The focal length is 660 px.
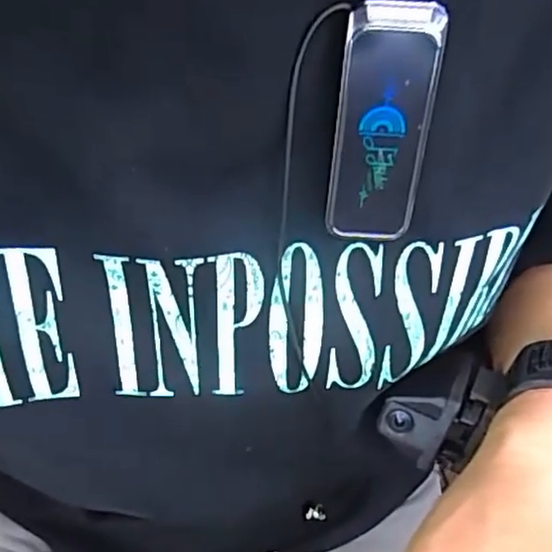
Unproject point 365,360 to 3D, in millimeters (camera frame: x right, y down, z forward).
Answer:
(34, 33, 246)

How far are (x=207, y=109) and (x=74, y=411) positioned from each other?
0.414 ft

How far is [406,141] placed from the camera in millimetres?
203

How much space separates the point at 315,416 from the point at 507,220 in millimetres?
104

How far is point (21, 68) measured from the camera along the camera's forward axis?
0.180 m

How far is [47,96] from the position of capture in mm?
183

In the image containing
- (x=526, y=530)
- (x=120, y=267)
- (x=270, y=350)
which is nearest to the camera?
(x=526, y=530)

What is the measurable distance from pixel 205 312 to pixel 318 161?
63 mm

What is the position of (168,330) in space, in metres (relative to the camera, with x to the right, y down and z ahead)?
(-0.038, 0.020, 0.234)

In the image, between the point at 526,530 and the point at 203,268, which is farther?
the point at 203,268

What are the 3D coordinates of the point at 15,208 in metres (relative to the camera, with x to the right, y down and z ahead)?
(-0.078, -0.019, 0.200)

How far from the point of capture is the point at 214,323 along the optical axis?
232mm

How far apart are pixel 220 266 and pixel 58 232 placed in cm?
5.2

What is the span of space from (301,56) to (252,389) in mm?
118

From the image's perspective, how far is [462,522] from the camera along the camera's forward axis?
0.188m

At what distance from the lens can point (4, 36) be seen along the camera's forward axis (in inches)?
6.99

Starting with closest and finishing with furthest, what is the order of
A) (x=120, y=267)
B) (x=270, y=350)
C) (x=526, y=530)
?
(x=526, y=530), (x=120, y=267), (x=270, y=350)

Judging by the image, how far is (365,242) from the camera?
0.749ft

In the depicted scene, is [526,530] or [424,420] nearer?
[526,530]

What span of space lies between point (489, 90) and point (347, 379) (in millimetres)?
109

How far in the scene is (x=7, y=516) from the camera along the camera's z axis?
0.418 metres

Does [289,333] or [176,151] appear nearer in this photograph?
[176,151]

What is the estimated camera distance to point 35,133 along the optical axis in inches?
7.34
